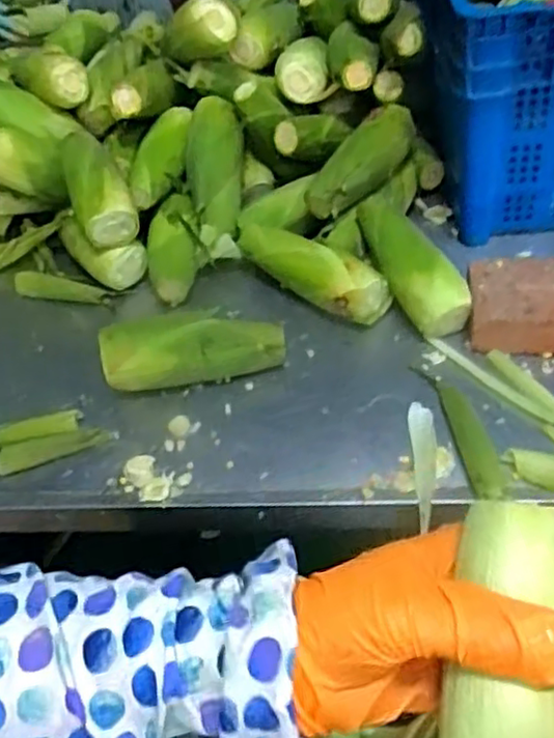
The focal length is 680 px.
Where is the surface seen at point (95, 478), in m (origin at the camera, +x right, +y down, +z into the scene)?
(-0.182, 0.109, 0.696)

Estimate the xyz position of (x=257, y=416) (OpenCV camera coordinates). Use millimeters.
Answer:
(-20, 50, 740)

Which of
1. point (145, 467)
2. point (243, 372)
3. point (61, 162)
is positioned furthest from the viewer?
point (61, 162)

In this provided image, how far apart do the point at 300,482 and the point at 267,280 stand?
273 millimetres

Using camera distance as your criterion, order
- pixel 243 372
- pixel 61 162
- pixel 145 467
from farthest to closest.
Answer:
pixel 61 162 → pixel 243 372 → pixel 145 467

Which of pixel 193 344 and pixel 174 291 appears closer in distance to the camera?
pixel 193 344

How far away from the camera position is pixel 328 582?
0.325 meters

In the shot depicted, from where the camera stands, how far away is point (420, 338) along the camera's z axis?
76.2 centimetres

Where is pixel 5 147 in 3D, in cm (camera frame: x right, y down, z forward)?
(-33.2, -27.2, 83.1)

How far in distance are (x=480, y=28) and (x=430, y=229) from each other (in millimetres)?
288

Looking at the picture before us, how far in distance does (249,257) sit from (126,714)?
1.960 feet

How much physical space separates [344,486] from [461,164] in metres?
0.419

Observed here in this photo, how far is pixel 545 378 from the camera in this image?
704mm

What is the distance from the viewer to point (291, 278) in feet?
2.612

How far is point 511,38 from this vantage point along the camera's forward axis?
0.666 meters

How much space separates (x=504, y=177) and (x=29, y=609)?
0.709 m

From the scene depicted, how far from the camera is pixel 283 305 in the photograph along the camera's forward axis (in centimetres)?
80.4

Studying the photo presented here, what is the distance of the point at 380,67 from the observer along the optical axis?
0.825 meters

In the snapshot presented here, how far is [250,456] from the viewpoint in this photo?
2.283 feet

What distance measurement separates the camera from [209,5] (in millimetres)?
850

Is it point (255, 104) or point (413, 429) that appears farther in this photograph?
point (255, 104)

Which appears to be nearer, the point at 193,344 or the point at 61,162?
the point at 193,344

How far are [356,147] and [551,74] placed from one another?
0.794 feet
